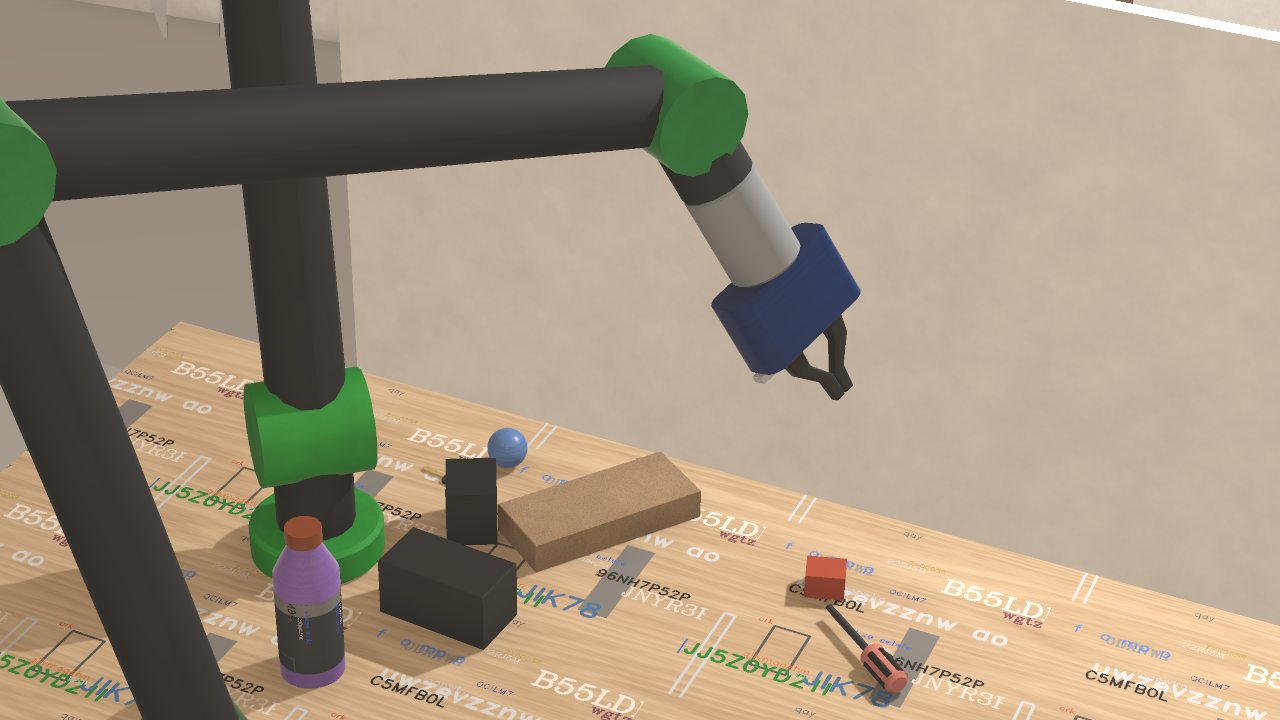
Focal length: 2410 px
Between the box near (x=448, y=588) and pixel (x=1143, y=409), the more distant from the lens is pixel (x=1143, y=409).
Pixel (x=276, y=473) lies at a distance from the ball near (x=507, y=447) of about 0.9 feet.
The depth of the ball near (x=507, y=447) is 7.3 feet.
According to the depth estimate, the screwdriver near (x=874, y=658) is 6.5 feet from the camera.
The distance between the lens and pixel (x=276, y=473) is 6.7 feet.
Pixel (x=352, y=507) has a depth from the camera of 6.9 feet.
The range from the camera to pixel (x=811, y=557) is 6.9 feet.
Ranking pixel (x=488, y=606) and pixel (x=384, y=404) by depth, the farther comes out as pixel (x=384, y=404).
